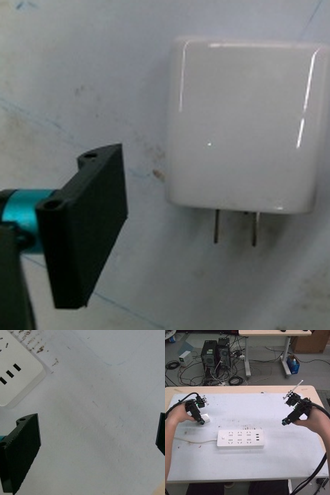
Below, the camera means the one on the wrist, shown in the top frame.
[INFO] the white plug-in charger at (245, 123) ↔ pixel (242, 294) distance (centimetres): 7
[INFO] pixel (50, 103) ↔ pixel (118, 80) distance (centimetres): 3
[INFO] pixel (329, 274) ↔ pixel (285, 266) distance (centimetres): 2
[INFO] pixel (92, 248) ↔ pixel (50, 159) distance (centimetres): 6
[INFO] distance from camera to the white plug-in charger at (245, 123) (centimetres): 9
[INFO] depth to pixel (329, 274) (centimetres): 12
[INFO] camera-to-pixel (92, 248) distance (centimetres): 8
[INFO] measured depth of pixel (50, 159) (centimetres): 13
